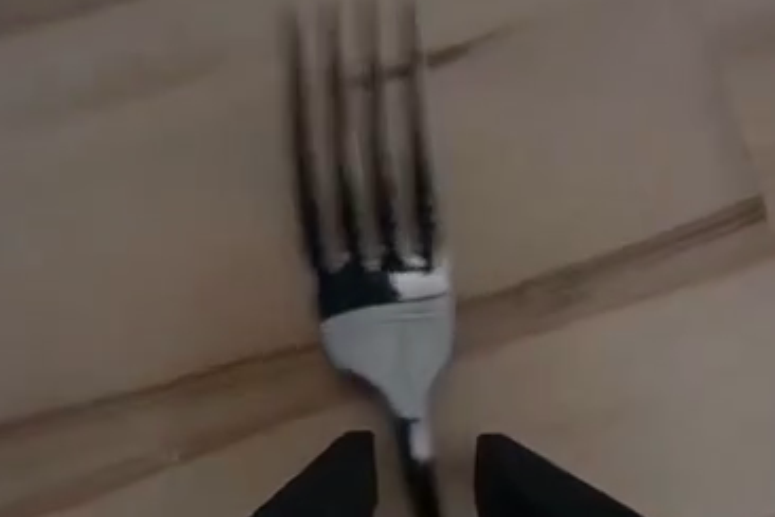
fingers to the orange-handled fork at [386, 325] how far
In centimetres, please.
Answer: Around 2.5 centimetres, I'd say.
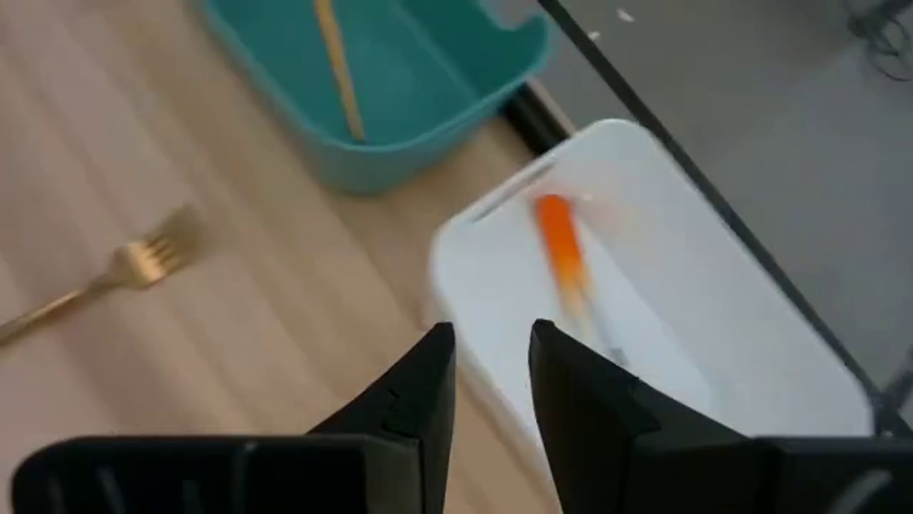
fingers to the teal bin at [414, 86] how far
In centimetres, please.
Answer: Around 23.1 centimetres, I'd say.
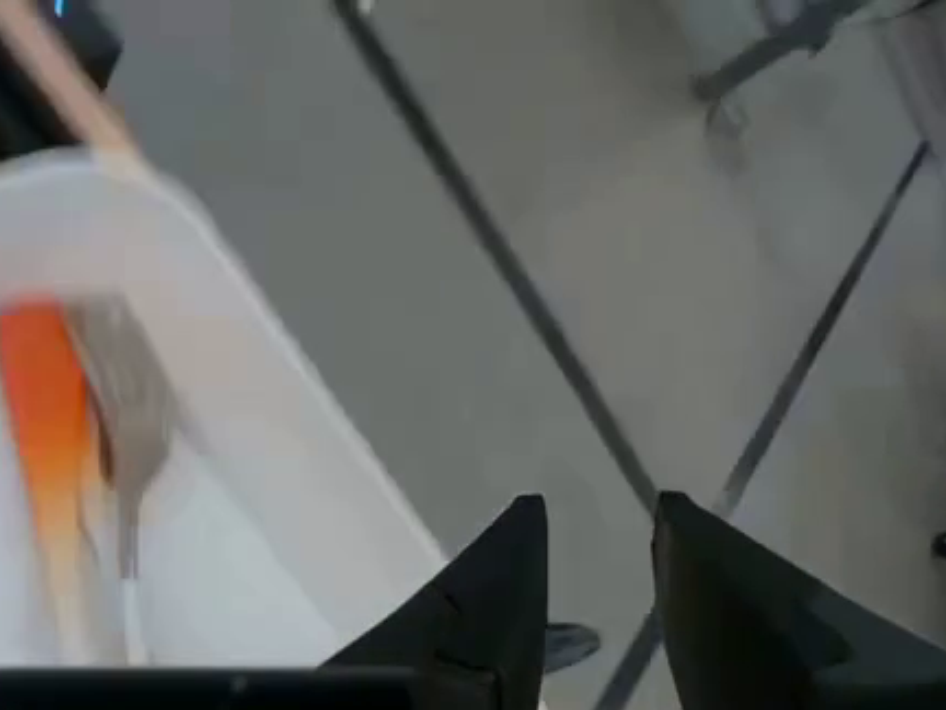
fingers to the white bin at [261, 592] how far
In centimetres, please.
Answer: Around 16.4 centimetres, I'd say.
